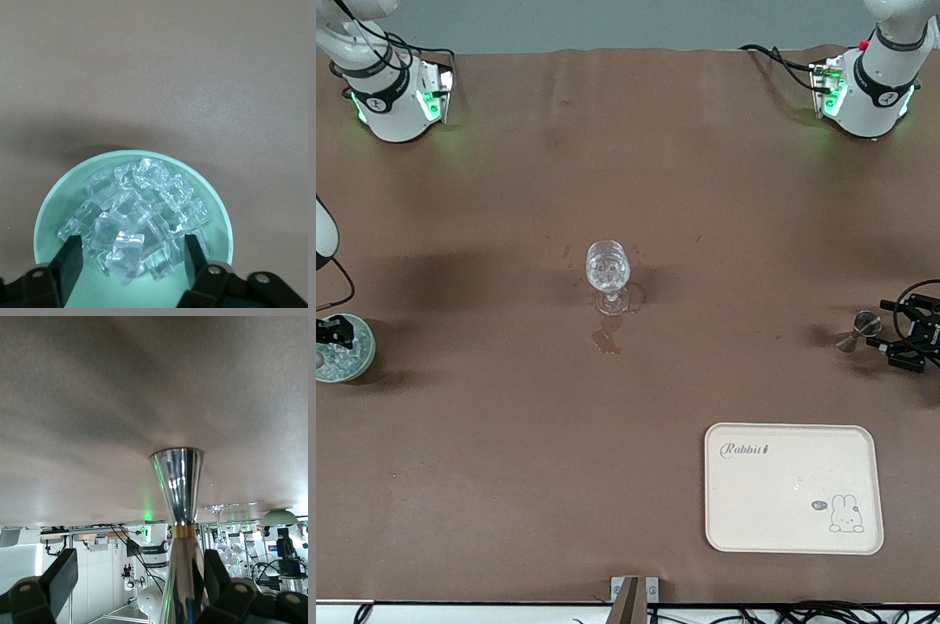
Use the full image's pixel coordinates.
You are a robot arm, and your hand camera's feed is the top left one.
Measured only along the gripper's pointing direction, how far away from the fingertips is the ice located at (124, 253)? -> about 2.6 centimeters
